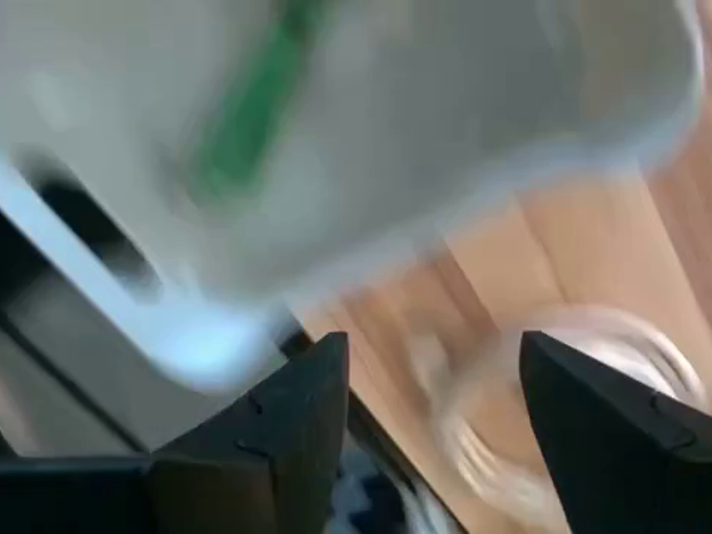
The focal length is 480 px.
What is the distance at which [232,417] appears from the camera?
69 mm

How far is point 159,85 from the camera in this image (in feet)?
0.678

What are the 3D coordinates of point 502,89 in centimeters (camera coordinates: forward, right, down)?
(18.1, 5.7, -6.9)

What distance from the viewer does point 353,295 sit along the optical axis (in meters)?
0.257

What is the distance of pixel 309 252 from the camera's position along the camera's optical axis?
196 mm

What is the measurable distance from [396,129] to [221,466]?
17.4 cm

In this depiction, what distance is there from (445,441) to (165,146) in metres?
0.229

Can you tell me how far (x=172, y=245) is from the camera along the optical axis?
0.205 m

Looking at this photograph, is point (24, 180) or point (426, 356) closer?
point (24, 180)

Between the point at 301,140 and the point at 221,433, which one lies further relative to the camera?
the point at 301,140

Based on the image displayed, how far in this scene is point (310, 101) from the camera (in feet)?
0.669

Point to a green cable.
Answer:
[257, 101]

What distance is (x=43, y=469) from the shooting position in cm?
3.7

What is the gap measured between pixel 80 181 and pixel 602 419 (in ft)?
0.624

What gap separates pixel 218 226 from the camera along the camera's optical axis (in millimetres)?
222

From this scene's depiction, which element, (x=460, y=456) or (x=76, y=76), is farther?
(x=460, y=456)

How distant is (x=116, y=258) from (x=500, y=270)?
0.547ft

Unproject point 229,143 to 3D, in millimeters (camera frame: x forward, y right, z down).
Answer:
(212, -54, -54)
